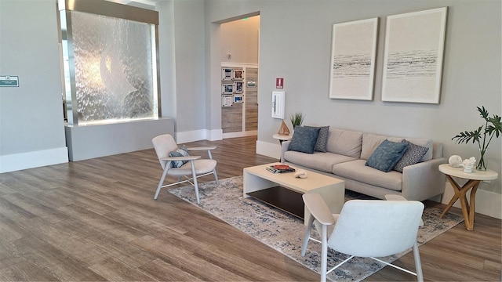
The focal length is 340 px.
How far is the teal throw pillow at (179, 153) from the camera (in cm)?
428.1
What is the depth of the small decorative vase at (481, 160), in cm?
357.4
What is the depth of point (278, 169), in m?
4.055
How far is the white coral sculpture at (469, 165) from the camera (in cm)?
342.6
